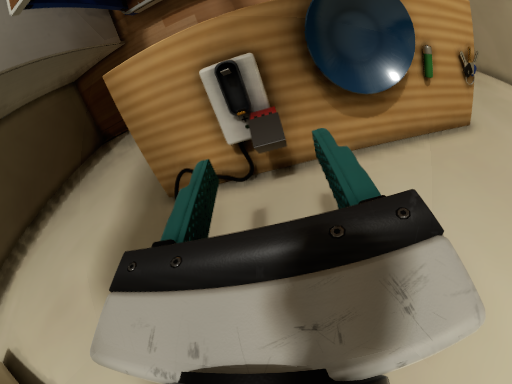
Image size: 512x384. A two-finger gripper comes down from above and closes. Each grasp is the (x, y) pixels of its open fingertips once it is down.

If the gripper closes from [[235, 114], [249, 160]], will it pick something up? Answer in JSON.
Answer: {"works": false, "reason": "slips"}

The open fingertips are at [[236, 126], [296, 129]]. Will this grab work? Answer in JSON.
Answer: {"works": true}

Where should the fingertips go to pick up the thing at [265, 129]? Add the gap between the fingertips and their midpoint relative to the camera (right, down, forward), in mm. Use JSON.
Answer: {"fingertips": [[244, 138], [291, 125]], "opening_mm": 58, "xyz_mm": [14, -71, 257]}

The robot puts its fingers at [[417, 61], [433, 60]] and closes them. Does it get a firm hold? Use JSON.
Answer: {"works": true}

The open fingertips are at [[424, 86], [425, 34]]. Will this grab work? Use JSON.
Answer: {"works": true}

